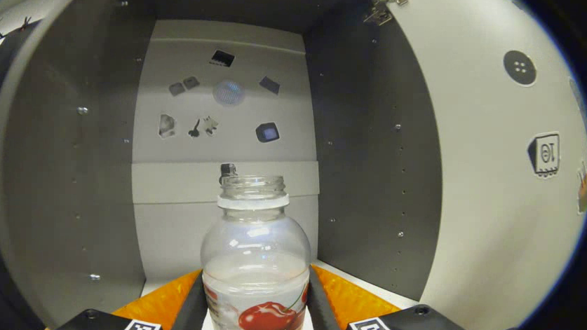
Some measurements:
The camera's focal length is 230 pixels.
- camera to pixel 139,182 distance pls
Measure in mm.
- It's 310mm away.
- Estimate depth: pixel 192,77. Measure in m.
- 0.384m.
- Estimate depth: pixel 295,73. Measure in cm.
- The camera is 48.8cm from pixel 295,73.
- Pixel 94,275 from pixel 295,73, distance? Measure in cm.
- Just about 54.8cm.
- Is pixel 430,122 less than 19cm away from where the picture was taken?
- No.
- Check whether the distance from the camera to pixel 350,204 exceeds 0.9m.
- No.
